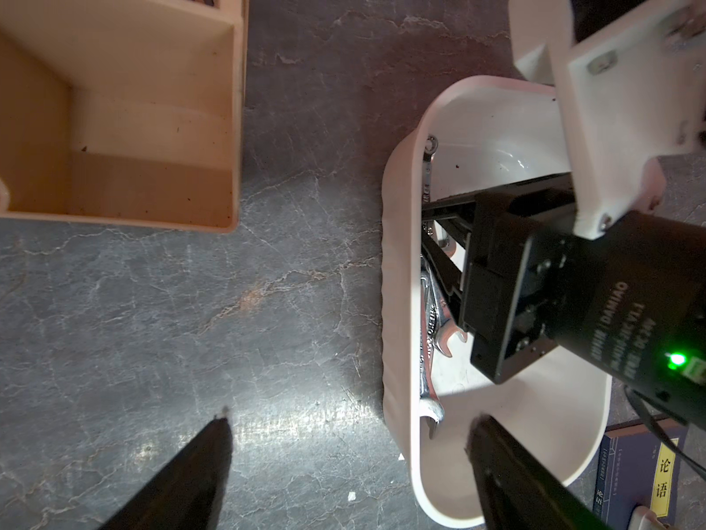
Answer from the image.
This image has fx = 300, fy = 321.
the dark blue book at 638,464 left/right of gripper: Right.
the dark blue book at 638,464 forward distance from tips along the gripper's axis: 0.140 m.
